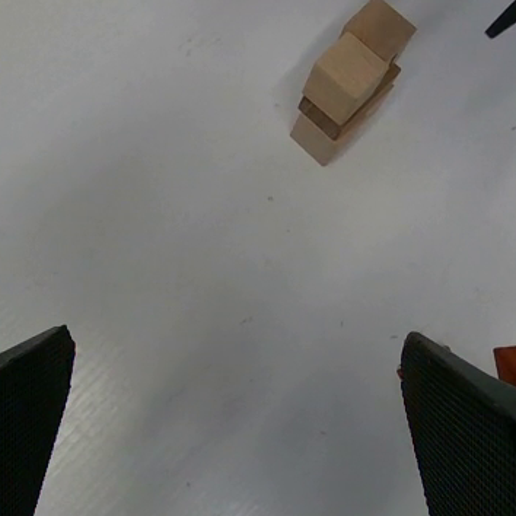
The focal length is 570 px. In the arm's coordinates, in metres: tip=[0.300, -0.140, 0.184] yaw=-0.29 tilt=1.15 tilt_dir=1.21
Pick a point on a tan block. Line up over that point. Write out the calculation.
Tan block: at (347, 75)
Spot straight below the gripper: (201, 389)
Gap right in the picture ≈ 0.066 m
Gap up in the picture ≈ 0.155 m
Picture right, in the arm's axes = (cos(yaw), sin(yaw)) = (cos(-0.29), sin(-0.29)) = (0.958, -0.286)
Picture up, in the arm's axes = (-sin(yaw), cos(yaw)) = (0.286, 0.958)
Move = gap right × picture right + gap up × picture up = 0.066 × (0.958, -0.286) + 0.155 × (0.286, 0.958) = (0.108, 0.130) m
Goal = tip + move = (0.300, -0.140) + (0.108, 0.130) = (0.408, -0.010) m
Distance to move = √(0.108² + 0.130²) = 0.169 m
Lined up before the move (within 0.02 m)? 0.169 ≥ 0.02, so no
